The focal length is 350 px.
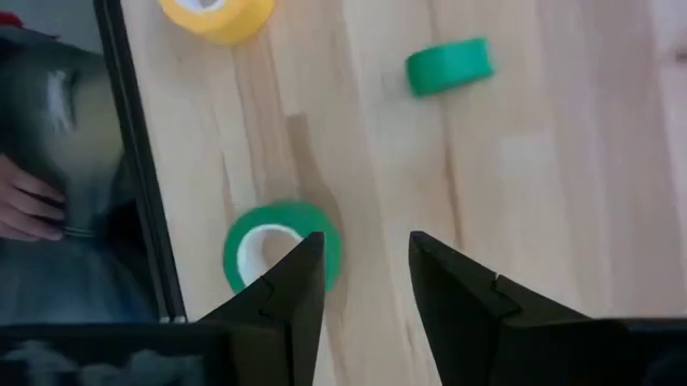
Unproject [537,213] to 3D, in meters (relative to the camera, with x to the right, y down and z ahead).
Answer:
(0.094, 0.011, 0.168)

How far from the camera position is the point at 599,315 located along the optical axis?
16.5cm

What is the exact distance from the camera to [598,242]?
6.37 inches

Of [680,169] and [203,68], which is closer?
[680,169]

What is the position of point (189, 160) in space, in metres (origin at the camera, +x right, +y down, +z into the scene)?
(-0.095, -0.019, 0.217)

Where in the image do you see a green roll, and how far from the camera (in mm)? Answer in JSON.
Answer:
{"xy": [273, 252], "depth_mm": 207}

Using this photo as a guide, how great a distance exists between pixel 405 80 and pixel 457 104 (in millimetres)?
29

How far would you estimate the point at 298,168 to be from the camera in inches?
7.80

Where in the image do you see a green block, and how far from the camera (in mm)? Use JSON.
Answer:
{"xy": [449, 65], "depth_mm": 154}

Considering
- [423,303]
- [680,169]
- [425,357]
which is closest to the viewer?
[423,303]

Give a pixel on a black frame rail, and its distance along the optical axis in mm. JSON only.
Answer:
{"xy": [141, 161], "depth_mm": 225}

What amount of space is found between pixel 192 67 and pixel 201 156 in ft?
0.176

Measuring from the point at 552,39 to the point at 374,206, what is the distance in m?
0.115

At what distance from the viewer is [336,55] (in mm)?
185

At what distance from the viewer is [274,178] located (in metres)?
0.203

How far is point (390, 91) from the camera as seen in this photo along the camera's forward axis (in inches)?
7.09

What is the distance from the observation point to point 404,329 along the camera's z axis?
192mm

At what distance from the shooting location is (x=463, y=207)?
17.6 centimetres

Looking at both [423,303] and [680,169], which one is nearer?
[423,303]
